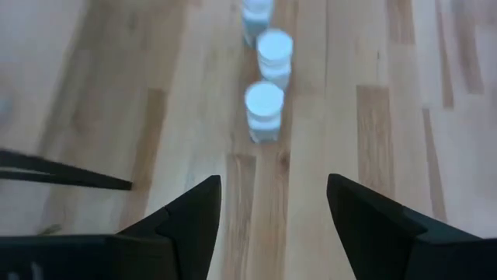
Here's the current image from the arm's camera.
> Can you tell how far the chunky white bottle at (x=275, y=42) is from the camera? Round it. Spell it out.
twenty-eight centimetres
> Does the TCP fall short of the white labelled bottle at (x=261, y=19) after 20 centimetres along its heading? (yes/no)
yes
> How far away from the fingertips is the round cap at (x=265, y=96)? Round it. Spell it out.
sixteen centimetres
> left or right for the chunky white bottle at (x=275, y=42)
right
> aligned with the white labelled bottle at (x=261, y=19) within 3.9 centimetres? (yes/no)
no
